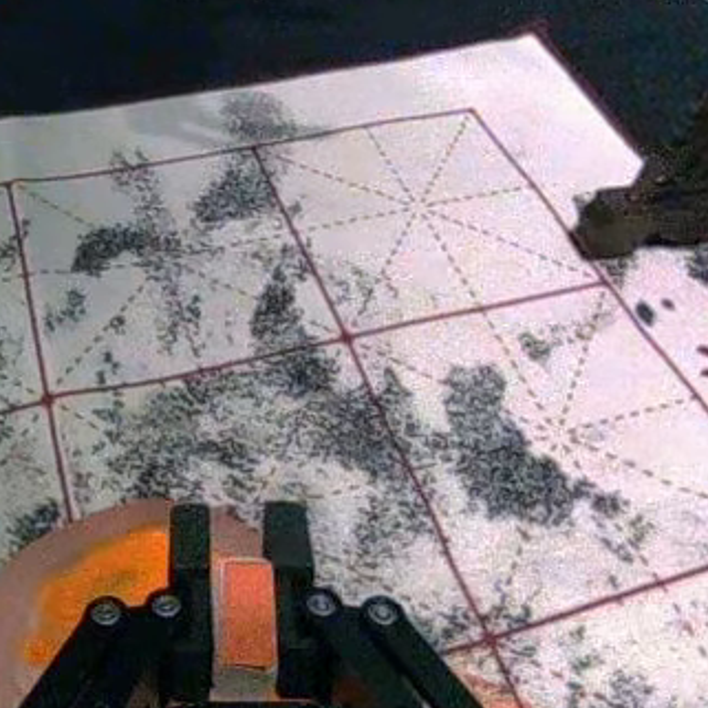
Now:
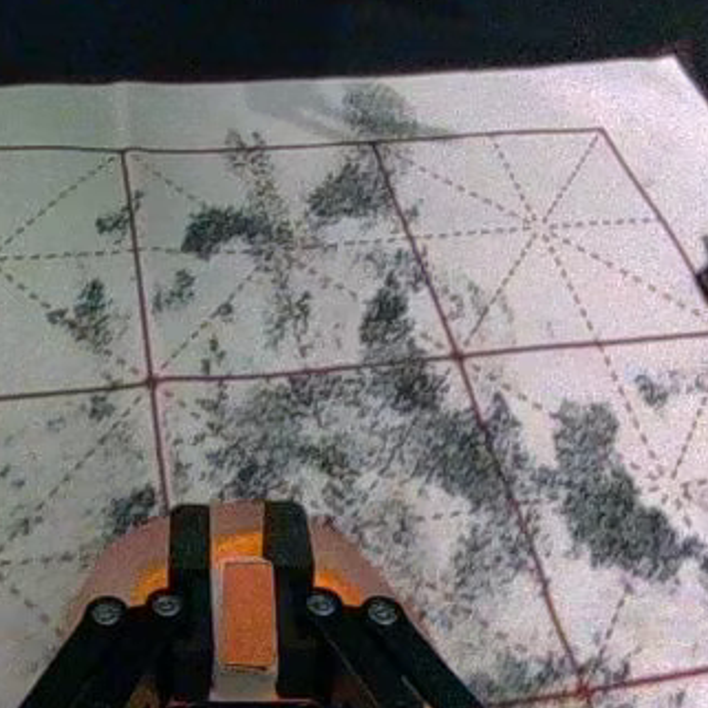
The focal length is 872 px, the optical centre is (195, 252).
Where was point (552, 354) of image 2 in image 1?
[437, 324]
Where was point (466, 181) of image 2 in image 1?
[345, 173]
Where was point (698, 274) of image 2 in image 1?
[571, 233]
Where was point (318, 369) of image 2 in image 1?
[211, 367]
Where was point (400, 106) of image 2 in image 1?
[278, 110]
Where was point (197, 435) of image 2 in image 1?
[96, 445]
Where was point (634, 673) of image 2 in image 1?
[535, 615]
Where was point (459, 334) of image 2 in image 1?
[347, 316]
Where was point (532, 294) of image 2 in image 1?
[415, 270]
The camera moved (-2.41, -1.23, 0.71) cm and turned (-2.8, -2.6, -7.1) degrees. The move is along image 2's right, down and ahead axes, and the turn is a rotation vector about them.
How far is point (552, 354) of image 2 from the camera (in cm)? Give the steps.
Match in image 1: (437, 324)
Lens distortion: small
Corrected for the turn = (437, 324) rotated by (2.8, 2.6, 7.1) degrees = (471, 314)
Parallax in x = 471 - 552 = -81 px
Pixels from centre = 471 - 195 = 276 px
Depth = (focal length × move right - pixels from centre × move ahead) / parallax = (872 × (-2.41) - 276 × 0.71) / (-81) = (-2101.52 - 195.96) / (-81) = -2297.48 / (-81) = 28.4 cm
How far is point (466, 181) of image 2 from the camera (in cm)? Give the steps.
Match in image 1: (345, 173)
Lens distortion: small
Corrected for the turn = (345, 173) rotated by (2.8, 2.6, 7.1) degrees = (398, 151)
Parallax in x = 398 - 466 = -68 px
Pixels from centre = 398 - 195 = 203 px
Depth = (focal length × move right - pixels from centre × move ahead) / parallax = (872 × (-2.41) - 203 × 0.71) / (-68) = (-2101.52 - 144.13) / (-68) = -2245.65 / (-68) = 33.0 cm
